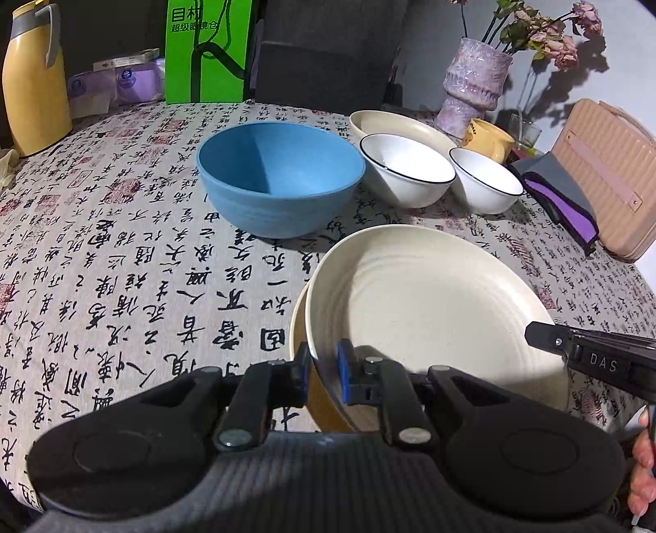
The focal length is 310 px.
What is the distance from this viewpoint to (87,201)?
0.942 feet

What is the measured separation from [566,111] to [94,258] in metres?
1.116

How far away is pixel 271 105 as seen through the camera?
1.849ft

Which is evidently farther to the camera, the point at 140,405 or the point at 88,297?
the point at 88,297

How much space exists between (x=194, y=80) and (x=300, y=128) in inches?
15.74

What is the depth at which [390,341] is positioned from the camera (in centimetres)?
19.9

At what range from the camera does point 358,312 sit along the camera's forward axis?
0.206 metres

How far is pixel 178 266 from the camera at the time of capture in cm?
24.9

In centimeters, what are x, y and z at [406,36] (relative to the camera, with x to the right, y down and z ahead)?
(57.2, -169.0, 165.2)

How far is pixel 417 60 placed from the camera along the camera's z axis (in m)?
1.557

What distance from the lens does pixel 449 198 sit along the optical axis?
1.346 feet

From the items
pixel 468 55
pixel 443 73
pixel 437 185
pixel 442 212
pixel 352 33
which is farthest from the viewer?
pixel 443 73

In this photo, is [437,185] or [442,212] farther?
[442,212]

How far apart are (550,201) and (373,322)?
1.547ft

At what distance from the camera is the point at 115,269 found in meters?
0.232

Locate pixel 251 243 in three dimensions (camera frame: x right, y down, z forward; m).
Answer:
(-0.071, -0.027, 0.283)

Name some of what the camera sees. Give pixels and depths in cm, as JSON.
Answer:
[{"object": "cream ridged plate", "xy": [431, 304], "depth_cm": 22.7}]

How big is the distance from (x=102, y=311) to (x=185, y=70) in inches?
21.57
